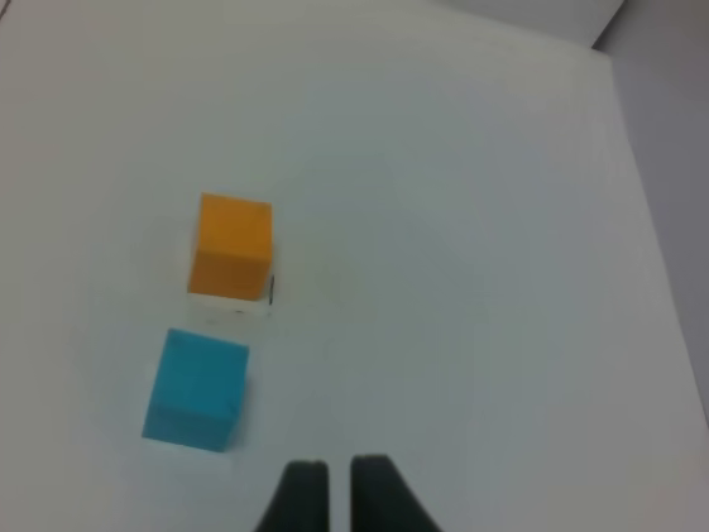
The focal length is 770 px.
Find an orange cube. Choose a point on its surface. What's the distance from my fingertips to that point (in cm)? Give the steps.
Where the fingertips would meet: pixel (323, 496), depth ~ 12.0 cm
Orange cube: pixel (231, 247), depth ~ 40.6 cm
Ahead = object depth - fingertip depth = 40.6 - 12.0 = 28.6 cm
Right of the fingertips ~ -4.2 cm
Down from the fingertips ~ -6.0 cm
Total distance = sqrt(ahead**2 + right**2 + down**2) = sqrt(28.6**2 + (-4.2)**2 + (-6.0)**2) = 29.5 cm
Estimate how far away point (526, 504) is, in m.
0.417
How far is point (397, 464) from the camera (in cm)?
40.9
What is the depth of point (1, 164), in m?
0.451
